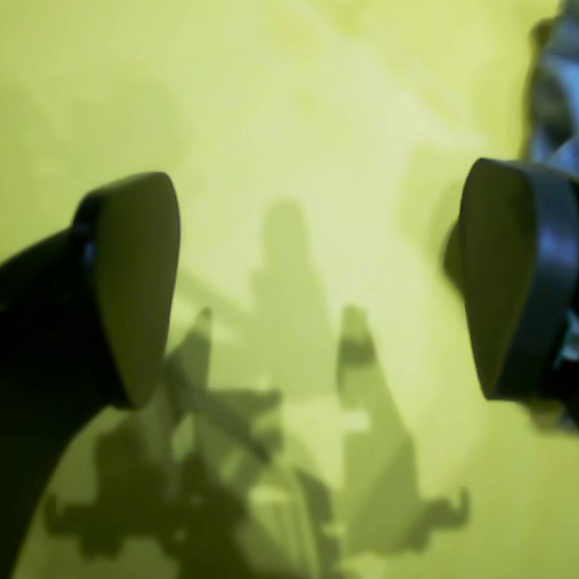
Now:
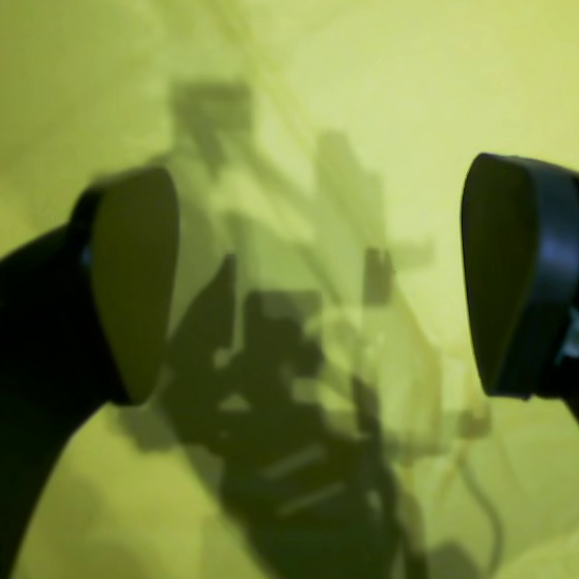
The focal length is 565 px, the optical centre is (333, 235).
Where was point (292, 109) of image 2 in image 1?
hidden
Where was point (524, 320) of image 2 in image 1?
on the gripper
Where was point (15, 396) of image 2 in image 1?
on the gripper
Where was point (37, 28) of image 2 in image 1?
out of view
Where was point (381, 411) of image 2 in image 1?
out of view
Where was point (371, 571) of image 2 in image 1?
out of view
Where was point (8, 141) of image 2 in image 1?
out of view
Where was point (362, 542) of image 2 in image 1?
out of view
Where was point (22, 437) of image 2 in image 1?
on the gripper
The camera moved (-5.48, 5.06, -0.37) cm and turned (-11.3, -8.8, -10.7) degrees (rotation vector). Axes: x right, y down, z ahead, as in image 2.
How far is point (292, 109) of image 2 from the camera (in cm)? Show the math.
Same point in image 1: hidden, so can't triangulate
Estimated depth ≈ 29.8 cm
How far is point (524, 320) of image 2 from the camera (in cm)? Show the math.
Same point in image 1: it moves with the camera, so can't triangulate
Estimated depth ≈ 8.0 cm
